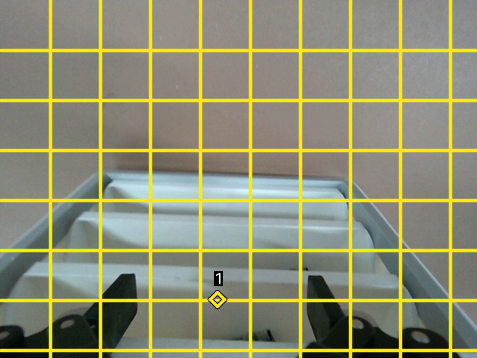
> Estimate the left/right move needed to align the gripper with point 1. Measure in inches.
Left 0.2 inches.
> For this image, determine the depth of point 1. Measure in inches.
7.7 inches.
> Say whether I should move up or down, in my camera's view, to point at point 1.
Down.
